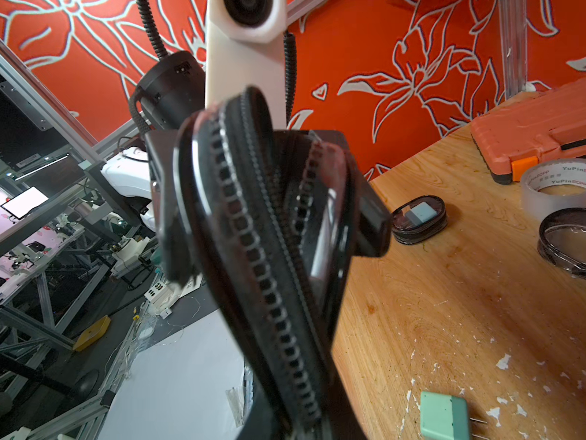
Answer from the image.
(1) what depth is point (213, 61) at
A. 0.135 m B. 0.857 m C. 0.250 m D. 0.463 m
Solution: A
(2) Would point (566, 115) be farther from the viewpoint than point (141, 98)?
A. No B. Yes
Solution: B
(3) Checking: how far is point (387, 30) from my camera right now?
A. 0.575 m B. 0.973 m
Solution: A
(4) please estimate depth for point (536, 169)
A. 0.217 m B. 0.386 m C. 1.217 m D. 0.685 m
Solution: B
